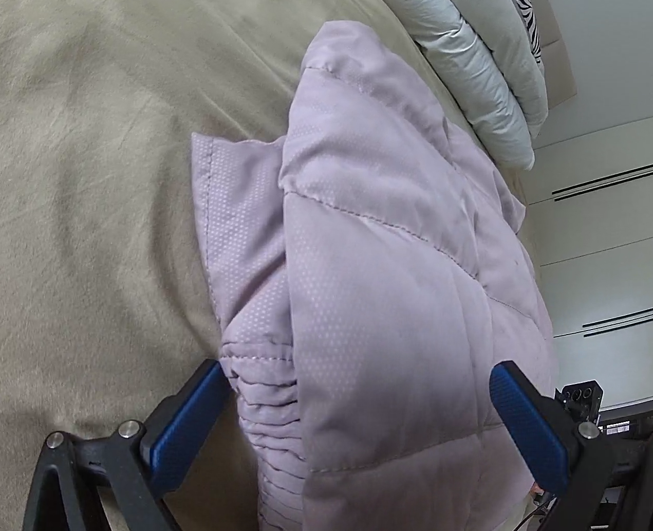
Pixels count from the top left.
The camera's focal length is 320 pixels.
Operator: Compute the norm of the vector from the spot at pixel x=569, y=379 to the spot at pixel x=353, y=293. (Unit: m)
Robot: 1.882
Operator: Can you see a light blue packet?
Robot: no
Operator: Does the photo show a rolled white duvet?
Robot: yes
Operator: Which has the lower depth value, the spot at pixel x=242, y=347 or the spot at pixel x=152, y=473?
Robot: spot at pixel x=152, y=473
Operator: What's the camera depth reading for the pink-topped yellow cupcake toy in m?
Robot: pink-topped yellow cupcake toy not visible
